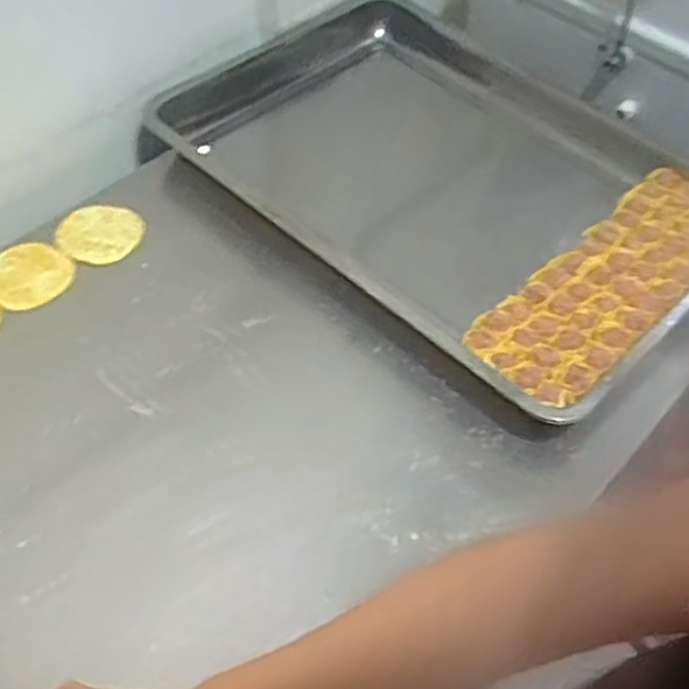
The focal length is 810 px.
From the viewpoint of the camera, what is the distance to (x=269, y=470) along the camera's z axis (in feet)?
2.285

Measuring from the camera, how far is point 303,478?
2.266 feet

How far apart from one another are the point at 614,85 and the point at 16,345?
738mm

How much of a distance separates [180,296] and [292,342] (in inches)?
4.81

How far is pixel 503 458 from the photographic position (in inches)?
27.10

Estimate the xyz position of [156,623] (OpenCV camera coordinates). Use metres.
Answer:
(-0.142, 0.212, 0.619)

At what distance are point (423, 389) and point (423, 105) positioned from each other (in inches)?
17.41

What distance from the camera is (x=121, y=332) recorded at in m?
0.790

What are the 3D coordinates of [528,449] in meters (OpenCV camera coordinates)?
(0.161, 0.092, 0.692)

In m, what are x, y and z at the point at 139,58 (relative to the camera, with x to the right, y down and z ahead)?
(-0.235, -0.328, 0.995)

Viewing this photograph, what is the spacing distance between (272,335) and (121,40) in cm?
42.9

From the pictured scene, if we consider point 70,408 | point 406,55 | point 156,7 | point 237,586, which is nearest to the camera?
point 237,586

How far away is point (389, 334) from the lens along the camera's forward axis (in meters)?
0.776

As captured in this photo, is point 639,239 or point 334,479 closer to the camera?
point 334,479

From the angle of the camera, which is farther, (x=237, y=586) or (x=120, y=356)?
(x=120, y=356)

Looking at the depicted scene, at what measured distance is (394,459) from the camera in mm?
693

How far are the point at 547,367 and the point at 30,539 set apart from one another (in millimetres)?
449

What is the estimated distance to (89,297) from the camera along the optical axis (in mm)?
819

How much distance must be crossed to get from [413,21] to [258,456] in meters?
0.646

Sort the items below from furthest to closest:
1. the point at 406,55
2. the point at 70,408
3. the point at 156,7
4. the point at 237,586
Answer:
the point at 406,55 > the point at 156,7 > the point at 70,408 > the point at 237,586

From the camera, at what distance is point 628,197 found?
84.0 cm

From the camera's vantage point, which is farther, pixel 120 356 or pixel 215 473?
pixel 120 356

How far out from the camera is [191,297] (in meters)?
0.809
